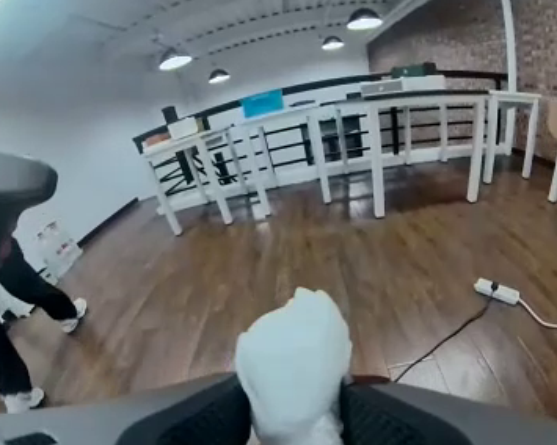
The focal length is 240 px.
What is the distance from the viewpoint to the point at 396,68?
1220 millimetres

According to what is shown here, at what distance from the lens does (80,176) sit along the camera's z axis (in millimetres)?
2976

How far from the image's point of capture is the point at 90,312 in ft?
4.32

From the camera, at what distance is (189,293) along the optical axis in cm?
123.6

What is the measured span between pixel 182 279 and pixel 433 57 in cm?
488.5

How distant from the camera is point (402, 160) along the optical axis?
2.37 metres

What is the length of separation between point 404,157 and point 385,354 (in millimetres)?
2293

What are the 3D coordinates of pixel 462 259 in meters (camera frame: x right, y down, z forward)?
(0.867, 0.149, 0.931)

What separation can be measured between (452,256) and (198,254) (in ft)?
5.09

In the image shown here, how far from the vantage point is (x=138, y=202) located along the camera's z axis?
412.8 cm

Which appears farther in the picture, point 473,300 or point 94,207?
point 94,207

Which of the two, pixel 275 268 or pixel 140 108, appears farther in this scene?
pixel 140 108

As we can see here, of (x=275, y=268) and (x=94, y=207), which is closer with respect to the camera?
(x=275, y=268)

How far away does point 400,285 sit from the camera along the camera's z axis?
35.47 inches

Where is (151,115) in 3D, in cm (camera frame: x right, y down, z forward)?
(-281.5, -245.1, 488.3)

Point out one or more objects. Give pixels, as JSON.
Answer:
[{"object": "crumpled white paper wad", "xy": [294, 378]}]

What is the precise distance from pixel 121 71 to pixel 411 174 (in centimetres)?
539.9

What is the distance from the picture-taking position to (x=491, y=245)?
3.091 ft
